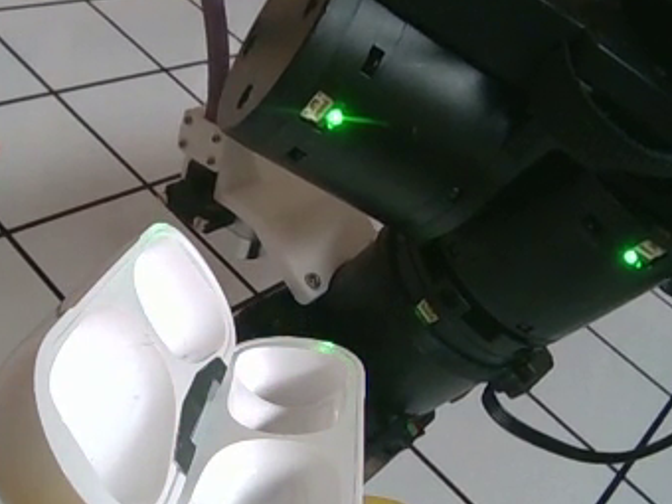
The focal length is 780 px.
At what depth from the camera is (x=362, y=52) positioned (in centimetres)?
16.8

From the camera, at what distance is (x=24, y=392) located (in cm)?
6.7

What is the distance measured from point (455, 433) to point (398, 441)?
7.00 inches

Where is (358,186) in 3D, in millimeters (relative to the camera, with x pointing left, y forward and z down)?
(-5, 188, -15)

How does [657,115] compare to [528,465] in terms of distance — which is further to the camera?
[528,465]

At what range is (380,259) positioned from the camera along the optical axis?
24.5 centimetres

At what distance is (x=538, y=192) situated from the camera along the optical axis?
20.4cm

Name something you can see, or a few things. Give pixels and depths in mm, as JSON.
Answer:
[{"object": "case", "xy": [252, 467], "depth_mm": 85}]

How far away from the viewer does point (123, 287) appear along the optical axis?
0.303 feet

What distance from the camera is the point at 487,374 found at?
239 mm

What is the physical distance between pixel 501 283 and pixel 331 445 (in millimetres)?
137

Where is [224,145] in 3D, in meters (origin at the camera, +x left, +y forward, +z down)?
(0.037, 0.258, -0.035)

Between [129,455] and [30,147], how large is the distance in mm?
410

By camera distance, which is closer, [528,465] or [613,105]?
[613,105]

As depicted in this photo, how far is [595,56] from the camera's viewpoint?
0.570ft

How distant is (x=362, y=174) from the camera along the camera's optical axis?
0.607 feet

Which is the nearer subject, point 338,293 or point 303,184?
point 338,293

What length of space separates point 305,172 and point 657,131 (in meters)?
0.08
